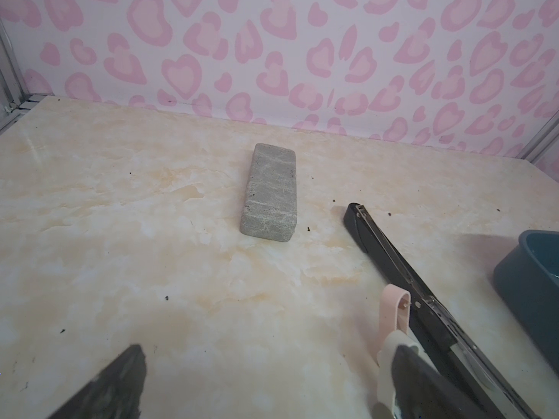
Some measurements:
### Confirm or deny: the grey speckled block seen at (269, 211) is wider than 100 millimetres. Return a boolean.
false

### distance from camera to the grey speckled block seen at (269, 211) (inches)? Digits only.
12

